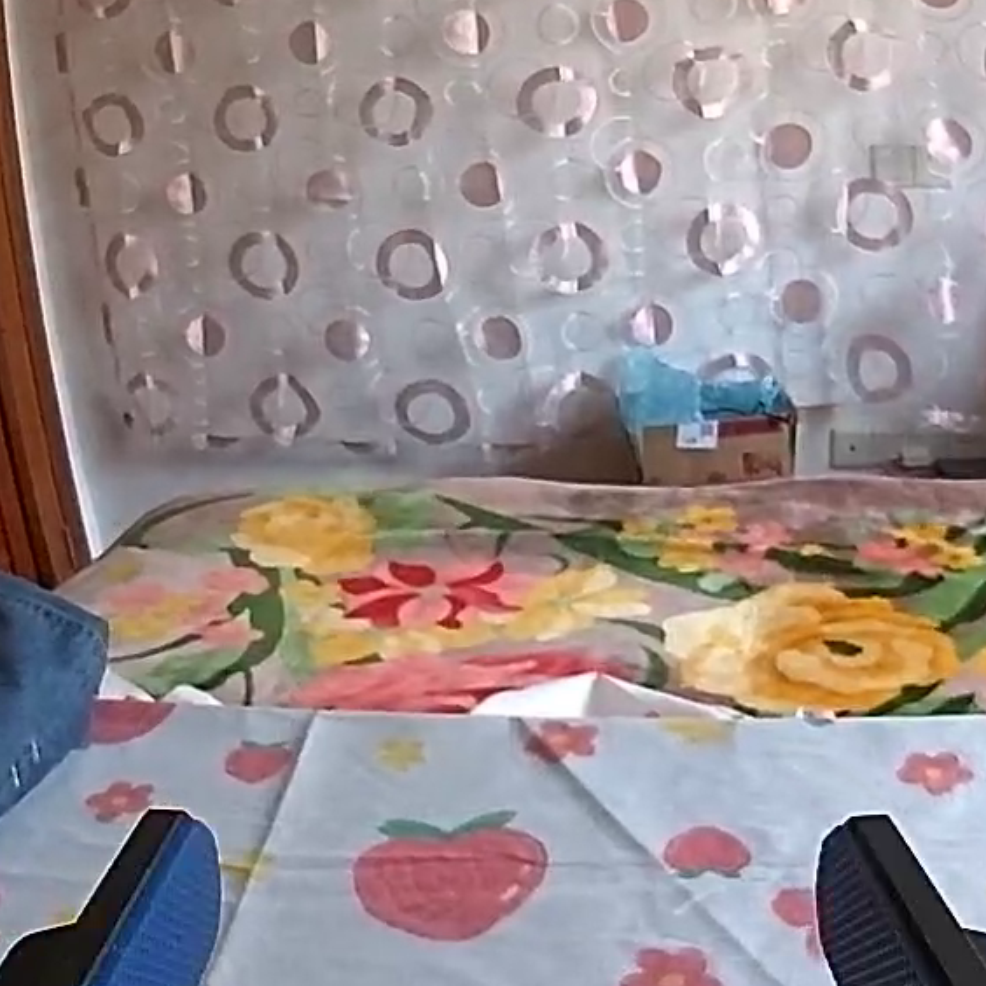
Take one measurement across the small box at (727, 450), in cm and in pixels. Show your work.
Physical span ≈ 30.2 cm
Edge pixels: (637, 460), (793, 444)
Span in the image = sqrt((793 - 637)^2 + (460 - 444)^2) = 157 px
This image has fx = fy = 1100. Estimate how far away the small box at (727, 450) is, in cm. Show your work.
Depth = focal length * physical span / span in the image = 1100 * 30.2 / 157 = 211.6 cm
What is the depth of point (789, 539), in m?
1.442
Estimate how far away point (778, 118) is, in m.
2.016
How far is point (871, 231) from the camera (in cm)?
206.9
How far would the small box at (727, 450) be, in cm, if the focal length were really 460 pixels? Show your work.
Depth = focal length * physical span / span in the image = 460 * 30.2 / 157 = 88.5 cm
